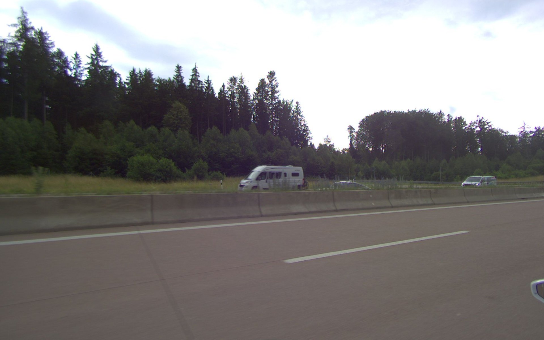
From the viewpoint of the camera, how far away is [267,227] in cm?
749

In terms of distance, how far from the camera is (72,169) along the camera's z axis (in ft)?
151

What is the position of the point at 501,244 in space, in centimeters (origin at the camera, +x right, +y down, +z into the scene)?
(497, 152, 609)

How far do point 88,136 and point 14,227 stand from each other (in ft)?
182

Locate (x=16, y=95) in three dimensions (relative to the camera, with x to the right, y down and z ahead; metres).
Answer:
(-54.96, -15.80, 59.54)

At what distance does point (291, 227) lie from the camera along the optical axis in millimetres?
7596

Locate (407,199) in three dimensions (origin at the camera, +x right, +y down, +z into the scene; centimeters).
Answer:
(673, 135, 1409)

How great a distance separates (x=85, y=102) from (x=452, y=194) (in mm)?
81061

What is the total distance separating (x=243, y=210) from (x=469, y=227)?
22.3 feet

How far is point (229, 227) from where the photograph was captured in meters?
7.48

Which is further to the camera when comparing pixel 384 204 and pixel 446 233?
pixel 384 204

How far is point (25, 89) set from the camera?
55.3 metres

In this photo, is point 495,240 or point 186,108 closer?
point 495,240

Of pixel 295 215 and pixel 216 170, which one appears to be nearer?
pixel 295 215

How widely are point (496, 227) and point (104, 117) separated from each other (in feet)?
256

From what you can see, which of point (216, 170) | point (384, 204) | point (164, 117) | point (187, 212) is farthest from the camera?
point (164, 117)

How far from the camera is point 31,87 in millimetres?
55691

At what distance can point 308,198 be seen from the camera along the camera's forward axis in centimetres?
1101

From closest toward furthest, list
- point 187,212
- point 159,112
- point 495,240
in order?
point 495,240, point 187,212, point 159,112

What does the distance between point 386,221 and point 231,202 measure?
4.98 metres

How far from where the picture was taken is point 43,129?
50550 millimetres

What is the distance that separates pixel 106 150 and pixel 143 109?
30.2m

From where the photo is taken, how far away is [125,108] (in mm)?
75166
